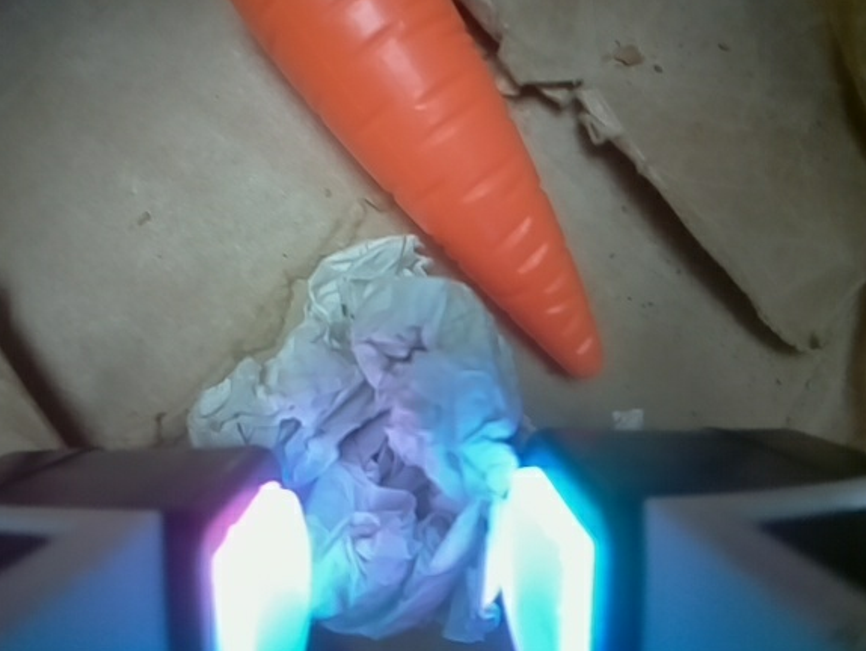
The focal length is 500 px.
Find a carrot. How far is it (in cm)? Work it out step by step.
Position in the image: (418, 130)
Endpoints: (372, 176), (498, 92)
Apparent size = √((498 - 372)² + (176 - 92)²) = 151 px
Actual size ≈ 2.3 cm
Depth = focal length × actual size / apparent size = 500 × 2.3 / 151 = 7.6 cm
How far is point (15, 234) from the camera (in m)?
0.08
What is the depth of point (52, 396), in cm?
7.9
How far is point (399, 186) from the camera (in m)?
0.08
